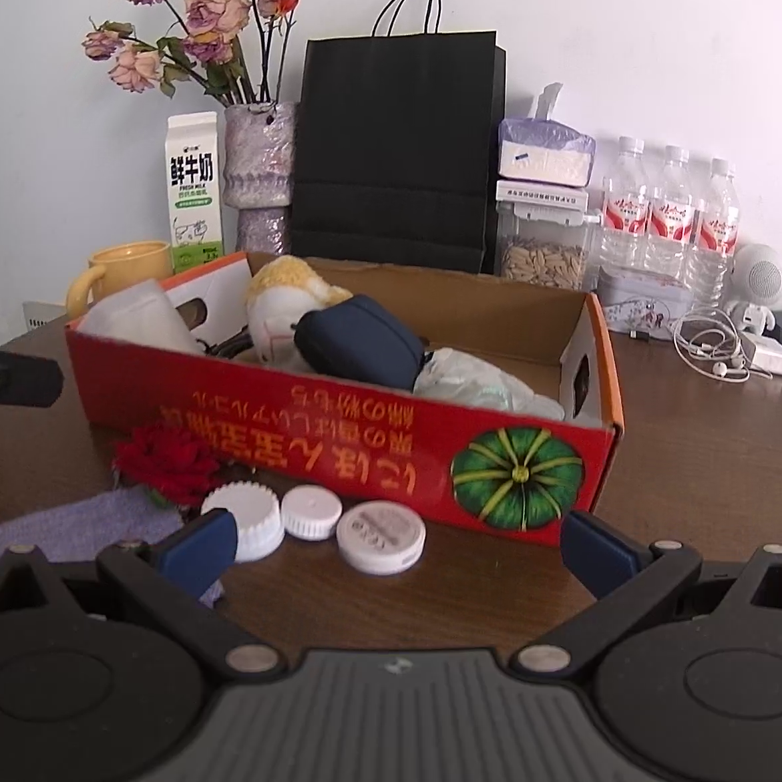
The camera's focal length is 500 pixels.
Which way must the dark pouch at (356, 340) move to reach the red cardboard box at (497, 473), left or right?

Right

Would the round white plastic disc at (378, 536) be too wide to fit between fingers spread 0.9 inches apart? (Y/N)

Y

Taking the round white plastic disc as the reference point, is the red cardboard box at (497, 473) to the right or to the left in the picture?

Right

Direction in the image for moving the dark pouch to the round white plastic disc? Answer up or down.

Down

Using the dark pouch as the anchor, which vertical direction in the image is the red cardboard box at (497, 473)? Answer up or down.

Down

